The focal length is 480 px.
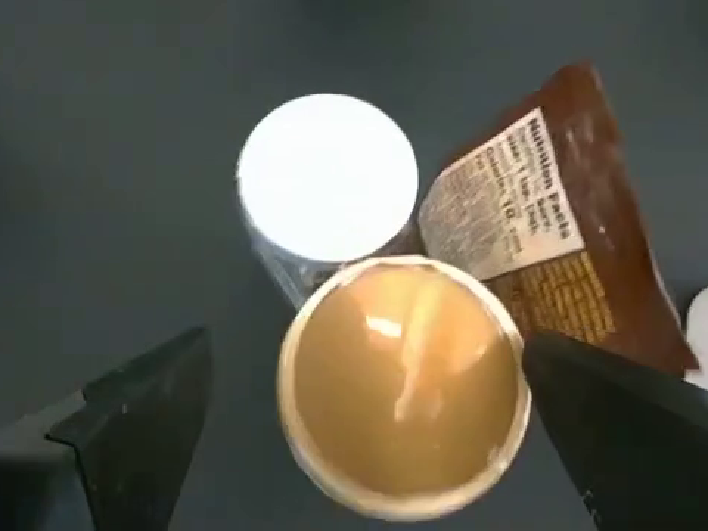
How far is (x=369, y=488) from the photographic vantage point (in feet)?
0.342

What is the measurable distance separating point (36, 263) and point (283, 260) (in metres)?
0.150

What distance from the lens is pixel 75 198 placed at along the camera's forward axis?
21.7 centimetres

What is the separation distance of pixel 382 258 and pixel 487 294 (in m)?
0.026

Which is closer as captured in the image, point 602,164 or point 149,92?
point 602,164

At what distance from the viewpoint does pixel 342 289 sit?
0.112m

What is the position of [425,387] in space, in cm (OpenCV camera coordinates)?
(1.5, 2.7, 10.6)

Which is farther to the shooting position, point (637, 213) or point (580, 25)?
point (580, 25)

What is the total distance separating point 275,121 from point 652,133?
0.232m

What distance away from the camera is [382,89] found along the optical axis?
0.249 m

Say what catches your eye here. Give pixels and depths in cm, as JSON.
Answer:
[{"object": "tan-topped tub", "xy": [403, 385], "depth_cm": 10.6}, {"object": "white lid", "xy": [328, 176], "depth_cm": 12.2}]

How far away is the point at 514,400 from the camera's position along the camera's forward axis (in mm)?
107

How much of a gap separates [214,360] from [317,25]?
7.07 inches

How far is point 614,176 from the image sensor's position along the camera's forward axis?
12.1 centimetres

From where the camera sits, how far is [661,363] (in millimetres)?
116

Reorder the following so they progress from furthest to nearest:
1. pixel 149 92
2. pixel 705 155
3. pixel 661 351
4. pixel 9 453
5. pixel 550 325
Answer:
pixel 705 155 → pixel 149 92 → pixel 550 325 → pixel 661 351 → pixel 9 453

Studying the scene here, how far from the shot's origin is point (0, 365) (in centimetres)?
19.9

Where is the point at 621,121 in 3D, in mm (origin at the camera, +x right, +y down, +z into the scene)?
(143, -77, 265)
